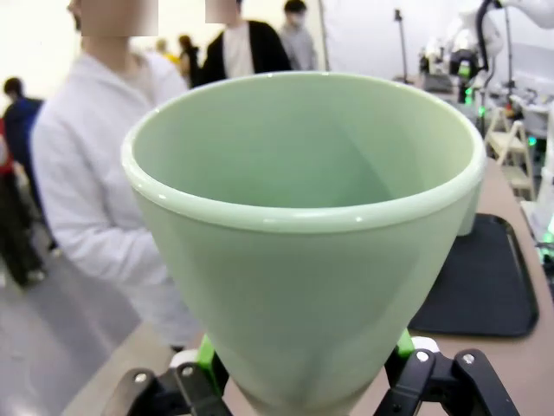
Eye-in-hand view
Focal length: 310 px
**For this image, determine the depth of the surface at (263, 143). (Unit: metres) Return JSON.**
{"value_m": 0.10}

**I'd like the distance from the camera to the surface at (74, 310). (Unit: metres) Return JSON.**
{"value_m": 1.73}

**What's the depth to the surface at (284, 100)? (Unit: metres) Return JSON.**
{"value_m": 0.10}

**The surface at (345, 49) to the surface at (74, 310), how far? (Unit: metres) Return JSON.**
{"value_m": 3.46}

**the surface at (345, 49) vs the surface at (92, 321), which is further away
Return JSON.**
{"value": "surface at (345, 49)"}

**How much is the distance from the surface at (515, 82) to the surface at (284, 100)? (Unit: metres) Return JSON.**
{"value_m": 2.80}

